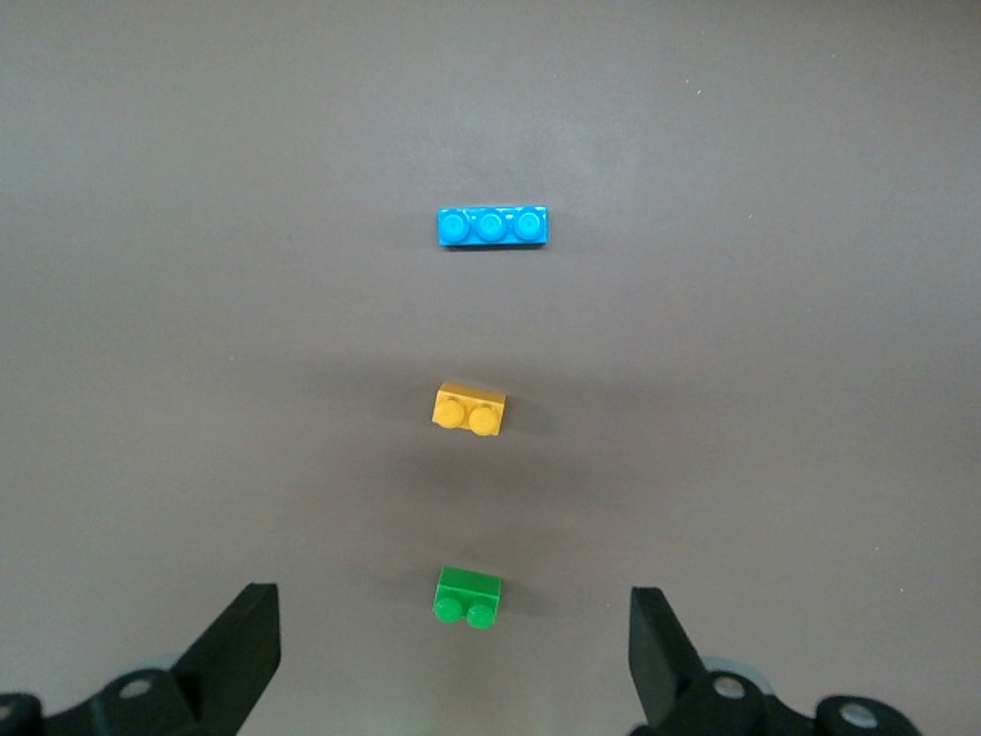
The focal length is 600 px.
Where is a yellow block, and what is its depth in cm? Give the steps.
Pixel: (465, 407)
Edge pixels: (435, 402), (501, 415)
Apparent span = sqrt((501 - 435)^2 + (415 - 402)^2) = 67 px
Actual span ≈ 6.1 cm
Depth = focal length * actual span / apparent span = 600 * 6.1 / 67 = 54.6 cm
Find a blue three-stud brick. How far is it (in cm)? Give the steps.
Pixel: (462, 226)
Edge pixels: (437, 226), (547, 226)
Apparent span = 547 - 437 = 110 px
Actual span ≈ 9.3 cm
Depth = focal length * actual span / apparent span = 600 * 9.3 / 110 = 50.7 cm
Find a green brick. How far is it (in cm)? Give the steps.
Pixel: (468, 594)
Edge pixels: (435, 592), (498, 604)
Apparent span = sqrt((498 - 435)^2 + (604 - 592)^2) = 64 px
Actual span ≈ 6.3 cm
Depth = focal length * actual span / apparent span = 600 * 6.3 / 64 = 59.1 cm
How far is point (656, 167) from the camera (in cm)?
53.0
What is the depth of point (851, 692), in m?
0.635
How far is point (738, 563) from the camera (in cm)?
60.8
